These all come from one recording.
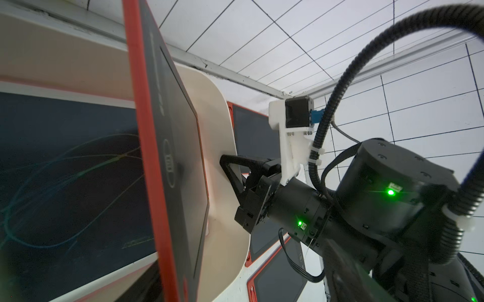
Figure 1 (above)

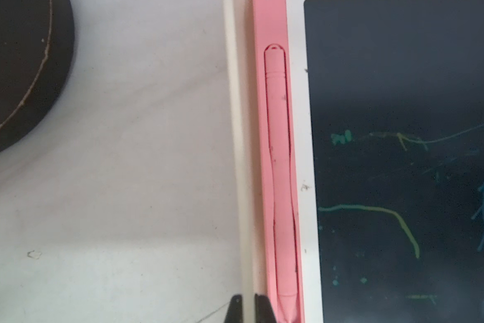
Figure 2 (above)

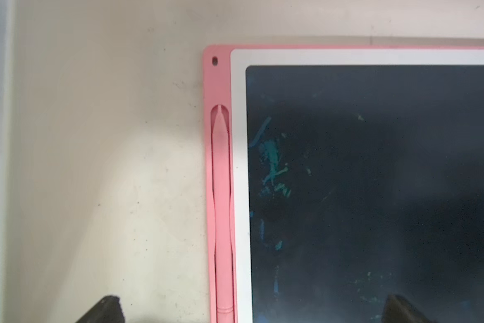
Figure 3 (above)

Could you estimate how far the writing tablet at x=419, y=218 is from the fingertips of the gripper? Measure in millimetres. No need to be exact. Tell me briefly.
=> About 124 millimetres.
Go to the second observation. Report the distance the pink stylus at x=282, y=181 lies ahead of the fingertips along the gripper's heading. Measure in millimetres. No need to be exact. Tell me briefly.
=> Close to 39 millimetres.
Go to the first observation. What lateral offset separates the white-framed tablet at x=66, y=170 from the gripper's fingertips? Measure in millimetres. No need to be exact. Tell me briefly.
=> 168 millimetres left.
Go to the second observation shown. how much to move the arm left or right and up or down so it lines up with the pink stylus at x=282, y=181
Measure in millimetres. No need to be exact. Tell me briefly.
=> Just 16 millimetres right and 23 millimetres up.
